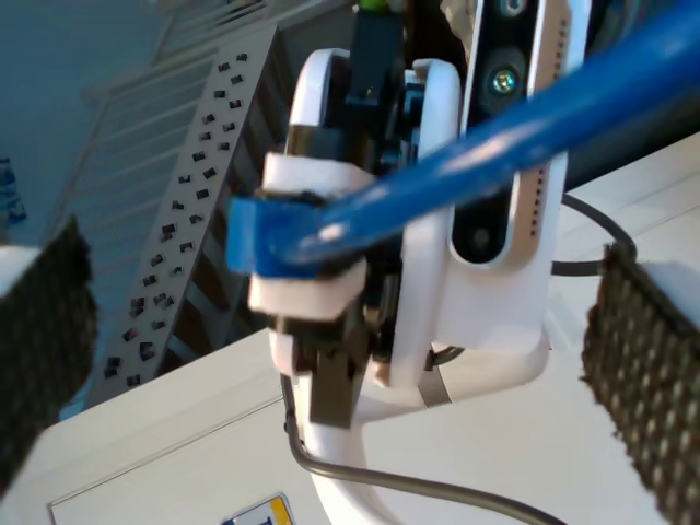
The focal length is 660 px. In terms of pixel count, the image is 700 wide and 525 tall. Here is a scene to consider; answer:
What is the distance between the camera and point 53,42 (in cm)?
318.2

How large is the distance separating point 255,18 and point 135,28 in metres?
0.572

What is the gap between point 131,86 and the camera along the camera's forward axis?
318.9 centimetres

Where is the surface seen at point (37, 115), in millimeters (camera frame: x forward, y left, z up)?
(3206, 1529, 691)

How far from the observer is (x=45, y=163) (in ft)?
10.506

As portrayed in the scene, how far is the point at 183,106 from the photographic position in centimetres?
316.9

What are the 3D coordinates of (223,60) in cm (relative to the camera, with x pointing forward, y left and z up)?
(314.7, 63.1, 93.7)

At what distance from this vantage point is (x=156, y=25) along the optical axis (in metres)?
3.190

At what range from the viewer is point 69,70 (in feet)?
10.477

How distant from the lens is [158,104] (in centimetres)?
317.4

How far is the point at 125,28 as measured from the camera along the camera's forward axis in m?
3.186

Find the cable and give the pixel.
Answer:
(514, 131)
